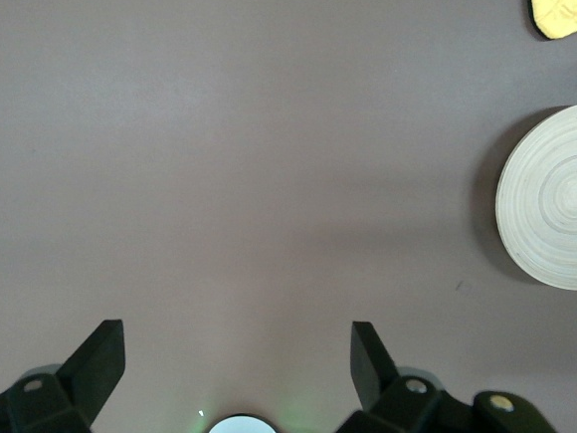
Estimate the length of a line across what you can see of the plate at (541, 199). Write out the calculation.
Actual size ≈ 24.5 cm
Edges: (535, 125), (535, 278)
Size in pixels = 278 - 125 = 153 px
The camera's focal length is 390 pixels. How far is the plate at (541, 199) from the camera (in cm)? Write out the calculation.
Depth = focal length * actual size / size in pixels = 390 * 24.5 / 153 = 62.5 cm
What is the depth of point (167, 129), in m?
0.621
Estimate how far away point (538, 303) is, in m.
0.666
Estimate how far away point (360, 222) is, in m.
0.644
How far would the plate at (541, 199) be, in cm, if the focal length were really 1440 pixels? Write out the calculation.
Depth = focal length * actual size / size in pixels = 1440 * 24.5 / 153 = 230.6 cm
